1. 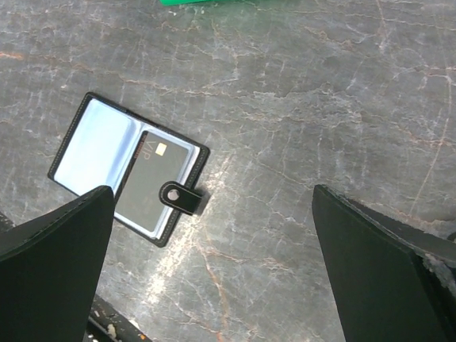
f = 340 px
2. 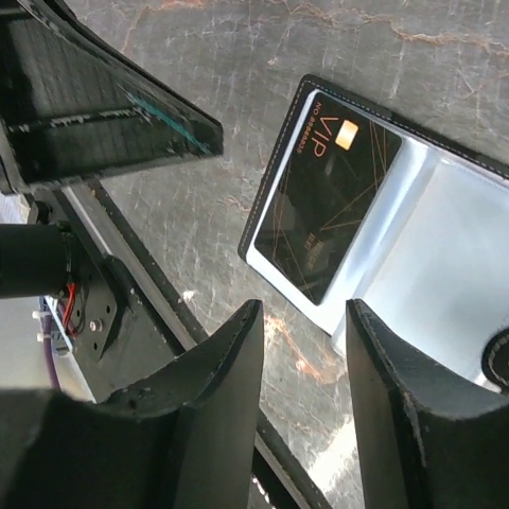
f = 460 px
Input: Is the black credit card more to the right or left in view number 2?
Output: right
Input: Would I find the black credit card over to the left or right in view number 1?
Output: left
